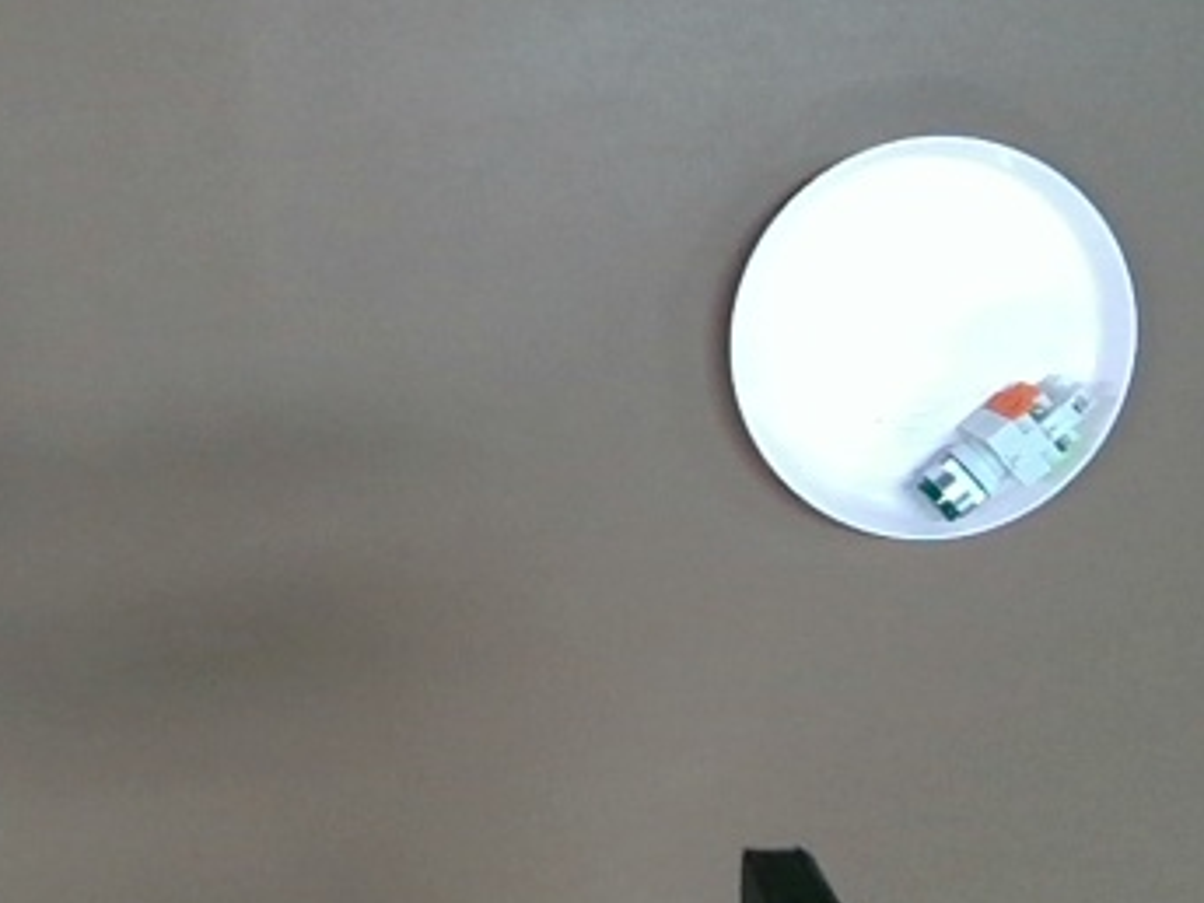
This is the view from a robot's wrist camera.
Query: Can you tell whether the small white plate is broader than 80 millimeters? Yes or no?
Result: yes
Query: The small white plate is how far from the camera? Answer in millimetres. Number only.
Result: 621
